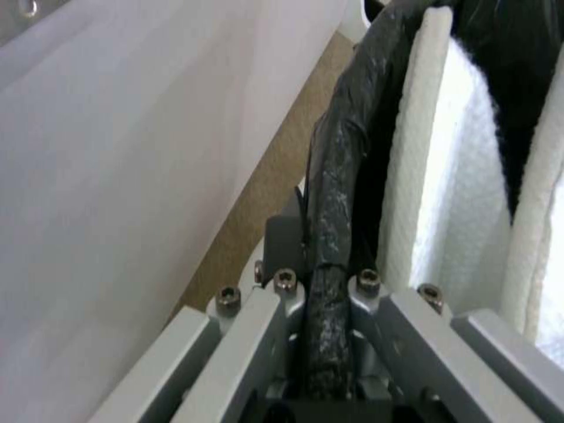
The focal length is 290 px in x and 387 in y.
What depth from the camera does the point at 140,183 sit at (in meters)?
0.296

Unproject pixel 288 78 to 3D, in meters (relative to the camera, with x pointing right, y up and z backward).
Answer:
(0.013, 0.194, -0.563)

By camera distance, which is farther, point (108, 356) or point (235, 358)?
point (108, 356)

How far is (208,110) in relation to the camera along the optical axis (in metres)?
0.356

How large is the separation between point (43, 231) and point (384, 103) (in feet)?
0.803

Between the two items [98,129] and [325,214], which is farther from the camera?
[98,129]

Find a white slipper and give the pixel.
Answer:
(446, 194)

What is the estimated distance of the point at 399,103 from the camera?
0.135 meters

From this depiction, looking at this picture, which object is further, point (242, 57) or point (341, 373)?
point (242, 57)

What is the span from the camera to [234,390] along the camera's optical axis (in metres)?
0.063

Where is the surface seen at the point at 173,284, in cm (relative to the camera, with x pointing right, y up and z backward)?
(-16.5, -8.5, -43.9)

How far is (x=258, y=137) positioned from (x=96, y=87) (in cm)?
34.7

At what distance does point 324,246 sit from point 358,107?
0.049 meters

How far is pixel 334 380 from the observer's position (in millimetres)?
83

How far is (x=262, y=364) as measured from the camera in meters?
0.076

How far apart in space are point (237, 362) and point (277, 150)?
21.59 inches

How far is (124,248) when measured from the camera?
31.0 centimetres

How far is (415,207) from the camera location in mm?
130
